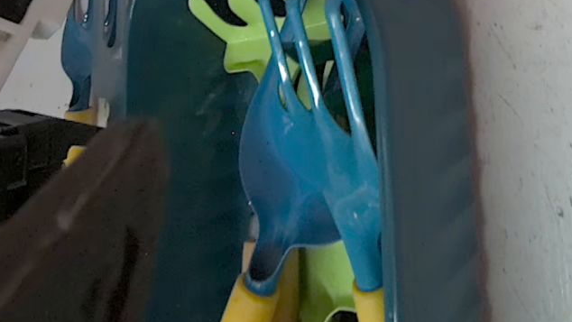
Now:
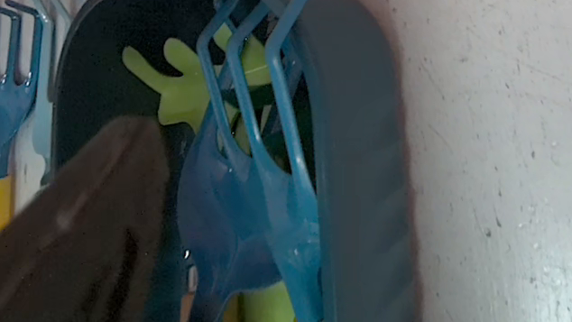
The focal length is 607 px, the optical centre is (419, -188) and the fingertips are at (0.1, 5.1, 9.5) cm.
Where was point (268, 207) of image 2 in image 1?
[327, 165]
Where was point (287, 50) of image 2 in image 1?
[349, 6]
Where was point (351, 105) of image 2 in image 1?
[414, 67]
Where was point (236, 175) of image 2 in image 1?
[297, 129]
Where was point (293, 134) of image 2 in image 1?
[353, 94]
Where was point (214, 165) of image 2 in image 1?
[275, 117]
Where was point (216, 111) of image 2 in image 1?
[277, 64]
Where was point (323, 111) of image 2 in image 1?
[384, 72]
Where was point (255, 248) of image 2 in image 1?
[315, 204]
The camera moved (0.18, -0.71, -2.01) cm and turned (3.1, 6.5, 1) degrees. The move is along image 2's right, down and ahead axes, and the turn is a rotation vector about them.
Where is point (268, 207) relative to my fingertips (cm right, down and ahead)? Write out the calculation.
In image 1: (327, 165)
Lens distortion: small, but non-square pixels can throw off triangulation
Depth ≈ 22.3 cm
Right of the camera ≈ -5.5 cm
Down from the camera ≈ 13.6 cm
Offset = (right, down, depth) - fingertips = (-5.5, 13.6, 22.3) - (0.1, 5.1, 9.5) = (-5.6, 8.5, 12.8) cm
If I closed now, would that point be between the fingertips? no
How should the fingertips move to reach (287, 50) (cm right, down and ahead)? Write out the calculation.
In image 1: (349, 6)
Lens distortion: small
With the camera's turn undone = (349, 6) rotated by (-3.1, -6.5, -1) degrees = (280, 49)
Parallax in x = 280 - 287 = -7 px, too small to triangulate
Depth ≈ 21.2 cm
Right of the camera ≈ -4.6 cm
Down from the camera ≈ 7.7 cm
Offset = (right, down, depth) - fingertips = (-4.6, 7.7, 21.2) - (0.1, 5.1, 9.5) = (-4.7, 2.6, 11.7) cm
If I closed now, would that point be between the fingertips? no
